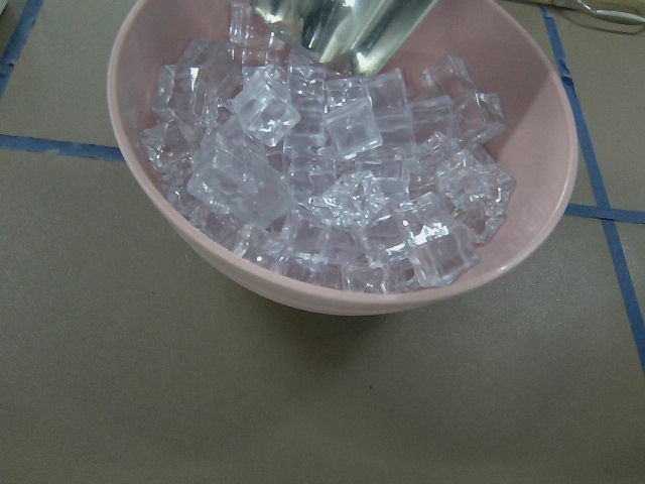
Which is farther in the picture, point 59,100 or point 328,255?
point 59,100

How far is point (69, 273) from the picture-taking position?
24.3cm

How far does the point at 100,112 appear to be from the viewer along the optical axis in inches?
11.42

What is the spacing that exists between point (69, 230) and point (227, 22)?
0.141 m

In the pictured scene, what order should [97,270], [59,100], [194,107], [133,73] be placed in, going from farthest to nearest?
[59,100], [97,270], [194,107], [133,73]

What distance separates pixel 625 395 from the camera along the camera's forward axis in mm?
265

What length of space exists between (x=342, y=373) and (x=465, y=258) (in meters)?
0.087

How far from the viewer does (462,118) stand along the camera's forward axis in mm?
256

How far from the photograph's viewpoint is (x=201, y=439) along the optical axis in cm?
22.0

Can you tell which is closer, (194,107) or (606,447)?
(194,107)

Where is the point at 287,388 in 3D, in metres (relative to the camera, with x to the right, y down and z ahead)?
(-0.018, 0.072, 0.236)

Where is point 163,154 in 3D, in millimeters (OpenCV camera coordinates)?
(-69, -39, 203)

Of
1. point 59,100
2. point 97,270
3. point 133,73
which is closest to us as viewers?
point 133,73

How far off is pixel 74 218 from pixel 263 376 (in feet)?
0.444

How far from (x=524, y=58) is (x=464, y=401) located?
181mm

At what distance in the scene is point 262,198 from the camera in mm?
207

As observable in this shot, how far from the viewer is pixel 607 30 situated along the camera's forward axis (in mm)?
419

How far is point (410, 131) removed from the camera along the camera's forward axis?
0.241m

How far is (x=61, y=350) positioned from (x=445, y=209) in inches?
7.78

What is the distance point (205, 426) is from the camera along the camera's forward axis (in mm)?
223

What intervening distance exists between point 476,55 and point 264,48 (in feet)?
0.386

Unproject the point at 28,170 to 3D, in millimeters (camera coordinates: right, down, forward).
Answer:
(-167, -42, 265)
